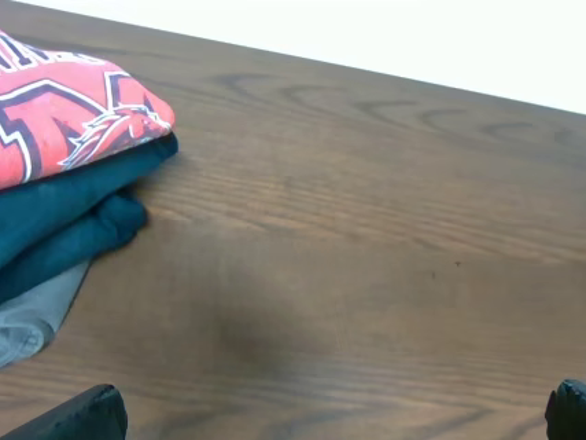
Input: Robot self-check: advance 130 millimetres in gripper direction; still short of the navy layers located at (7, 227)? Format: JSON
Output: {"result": true}
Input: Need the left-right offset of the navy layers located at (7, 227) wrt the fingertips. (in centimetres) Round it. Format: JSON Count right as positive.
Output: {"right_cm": -21}
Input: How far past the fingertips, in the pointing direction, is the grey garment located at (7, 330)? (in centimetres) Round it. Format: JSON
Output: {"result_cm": 19}
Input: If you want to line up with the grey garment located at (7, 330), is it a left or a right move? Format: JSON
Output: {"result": "left"}
